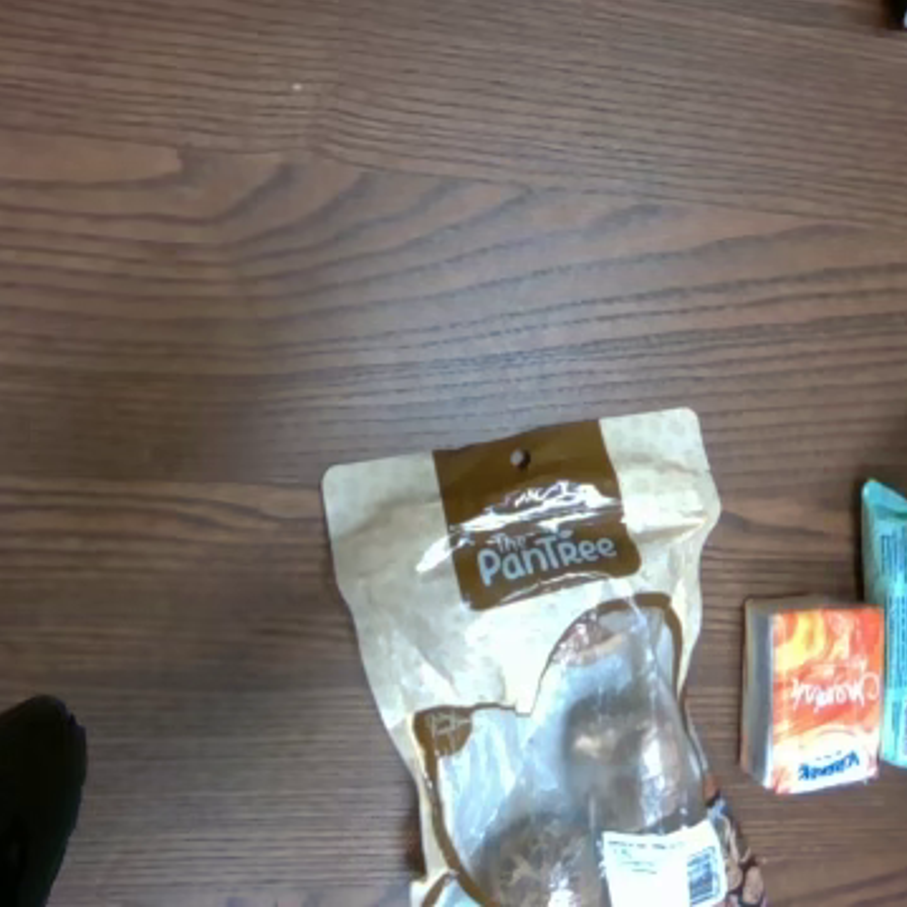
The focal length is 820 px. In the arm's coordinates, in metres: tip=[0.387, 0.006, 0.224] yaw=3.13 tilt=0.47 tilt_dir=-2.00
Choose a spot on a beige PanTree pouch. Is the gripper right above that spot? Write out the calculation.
Beige PanTree pouch: pixel (514, 541)
Spot straight below the gripper: (384, 525)
Gap right in the picture ~ 0.047 m
Gap up in the picture ~ -0.006 m
Picture right, in the arm's axes = (cos(yaw), sin(yaw)) = (cos(3.13), sin(3.13)) = (-1.000, 0.012)
Picture up, in the arm's axes = (-sin(yaw), cos(yaw)) = (-0.012, -1.000)
Move = gap right * picture right + gap up * picture up = 0.047 * (-1.000, 0.012) + (-0.006) * (-0.012, -1.000) = (-0.047, 0.007) m
Target = tip + move = (0.387, 0.006) + (-0.047, 0.007) = (0.340, 0.013) m
Distance to move = sqrt((-0.047)**2 + 0.007**2) = 0.048 m
Lined up (within 0.02 m)? 0.048 >= 0.02, so no
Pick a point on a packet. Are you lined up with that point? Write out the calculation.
Packet: pixel (812, 640)
Spot straight below the gripper: (384, 525)
Gap right in the picture ~ 0.171 m
Gap up in the picture ~ -0.049 m
Picture right, in the arm's axes = (cos(yaw), sin(yaw)) = (cos(3.13), sin(3.13)) = (-1.000, 0.012)
Picture up, in the arm's axes = (-sin(yaw), cos(yaw)) = (-0.012, -1.000)
Move = gap right * picture right + gap up * picture up = 0.171 * (-1.000, 0.012) + (-0.049) * (-0.012, -1.000) = (-0.170, 0.051) m
Target = tip + move = (0.387, 0.006) + (-0.170, 0.051) = (0.217, 0.057) m
Distance to move = sqrt((-0.170)**2 + 0.051**2) = 0.177 m
Lined up (within 0.02 m)? 0.177 >= 0.02, so no
